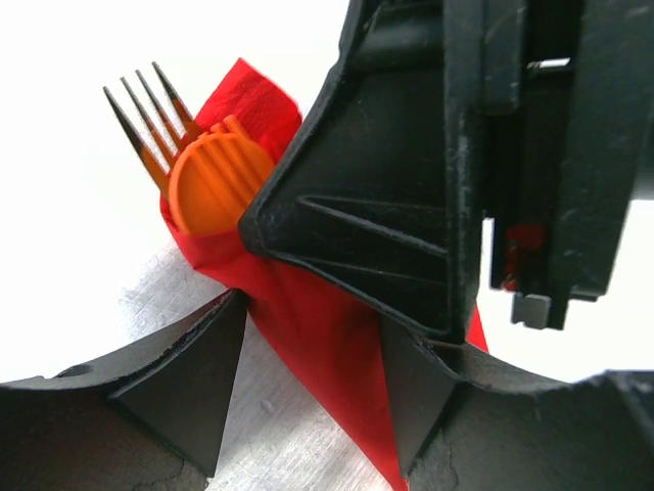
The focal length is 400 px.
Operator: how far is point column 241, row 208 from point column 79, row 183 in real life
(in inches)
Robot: About 2.3 in.
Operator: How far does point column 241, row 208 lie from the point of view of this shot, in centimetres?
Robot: I'd estimate 13.2 cm.
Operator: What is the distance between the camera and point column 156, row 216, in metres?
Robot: About 0.145 m from the camera.
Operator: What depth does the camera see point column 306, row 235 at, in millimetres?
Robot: Somewhere near 112 mm.
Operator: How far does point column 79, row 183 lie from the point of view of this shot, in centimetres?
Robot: Around 13.7 cm.
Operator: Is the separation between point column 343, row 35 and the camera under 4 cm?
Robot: no
